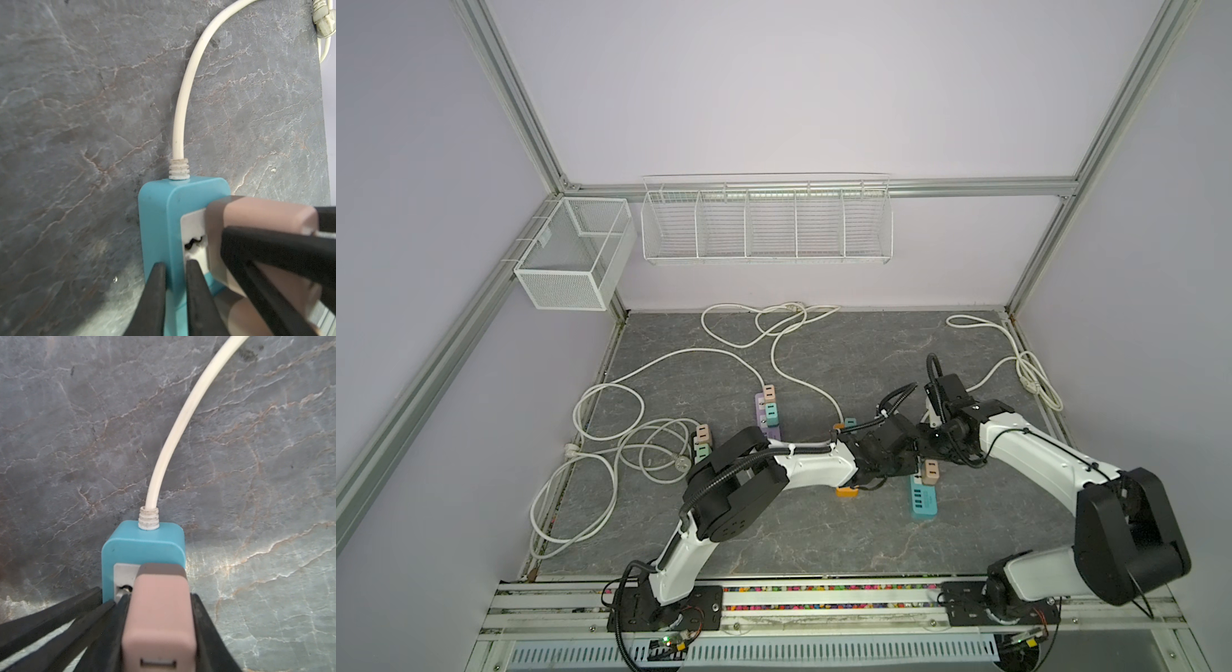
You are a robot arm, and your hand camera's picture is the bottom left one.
Which of the pink plug located at (160, 612) and the blue socket strip located at (142, 548) is at the greater distance from the camera? The blue socket strip is the more distant one.
Which of pixel (48, 628) and pixel (87, 560) is at the greater distance from the camera? Pixel (87, 560) is the more distant one.
Which of pixel (33, 396) and pixel (8, 617) is at the greater distance from the camera? Pixel (8, 617) is the more distant one.
Which of pixel (256, 362) and pixel (264, 567) is at the greater distance from the camera? Pixel (264, 567) is the more distant one.
